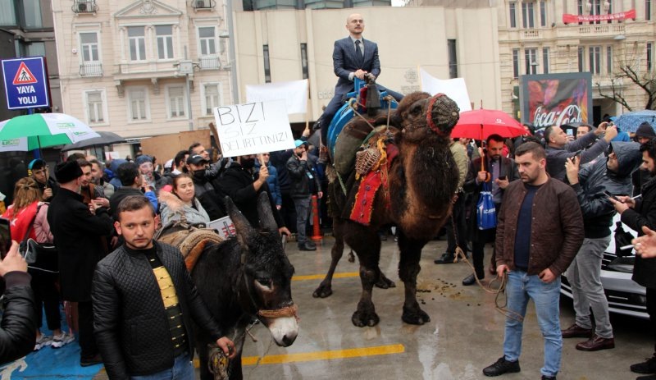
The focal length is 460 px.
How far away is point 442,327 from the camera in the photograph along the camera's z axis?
5371mm

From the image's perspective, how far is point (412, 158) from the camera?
471cm

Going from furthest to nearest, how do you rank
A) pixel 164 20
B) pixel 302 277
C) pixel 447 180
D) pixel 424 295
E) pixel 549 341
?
pixel 164 20
pixel 302 277
pixel 424 295
pixel 447 180
pixel 549 341

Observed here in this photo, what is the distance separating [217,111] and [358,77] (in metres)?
2.01

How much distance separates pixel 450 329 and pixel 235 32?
27.1m

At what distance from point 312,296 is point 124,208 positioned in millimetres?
4249

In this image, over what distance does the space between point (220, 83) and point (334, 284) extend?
82.5 feet

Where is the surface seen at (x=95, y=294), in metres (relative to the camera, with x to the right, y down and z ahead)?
(-1.37, 0.61, 2.74)

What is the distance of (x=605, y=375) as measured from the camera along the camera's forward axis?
13.6 ft

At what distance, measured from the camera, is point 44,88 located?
24.3 ft

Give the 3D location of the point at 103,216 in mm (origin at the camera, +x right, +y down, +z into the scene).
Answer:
(-2393, 280, 4953)

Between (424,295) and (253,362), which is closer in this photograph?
(253,362)

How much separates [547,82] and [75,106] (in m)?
26.7

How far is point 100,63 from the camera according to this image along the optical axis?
94.8 feet

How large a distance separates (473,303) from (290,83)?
265 inches

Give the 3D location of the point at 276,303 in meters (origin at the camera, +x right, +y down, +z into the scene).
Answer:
(-0.32, 0.70, 2.86)

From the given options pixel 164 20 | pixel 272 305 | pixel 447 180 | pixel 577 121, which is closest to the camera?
pixel 272 305

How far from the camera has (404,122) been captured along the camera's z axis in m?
4.84

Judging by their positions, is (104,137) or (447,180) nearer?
(447,180)

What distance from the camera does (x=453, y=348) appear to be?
15.9ft

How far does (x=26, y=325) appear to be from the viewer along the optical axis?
220 cm

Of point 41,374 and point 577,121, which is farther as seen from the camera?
point 577,121

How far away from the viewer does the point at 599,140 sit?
541cm
